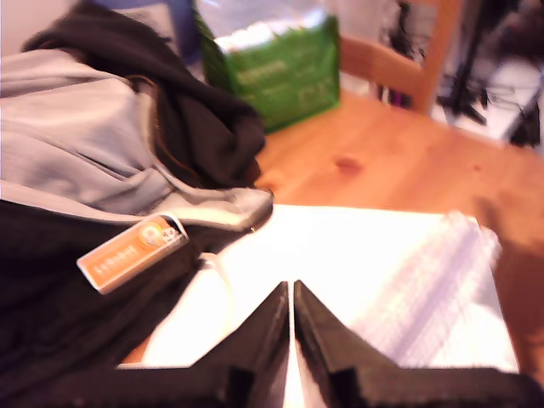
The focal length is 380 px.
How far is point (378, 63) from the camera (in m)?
0.65
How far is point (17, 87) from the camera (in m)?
0.38
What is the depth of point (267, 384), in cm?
8.6
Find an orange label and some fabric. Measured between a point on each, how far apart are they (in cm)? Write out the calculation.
Orange label: pixel (150, 240), depth ≈ 39.3 cm
Fabric: pixel (210, 140), depth ≈ 42.4 cm
Difference across the image ≈ 12.1 cm
Depth difference = 42.4 - 39.3 = 3.1 cm
Distance = sqrt(difference across the image^2 + depth difference^2) = sqrt(12.1^2 + 3.1^2) = 12.5 cm
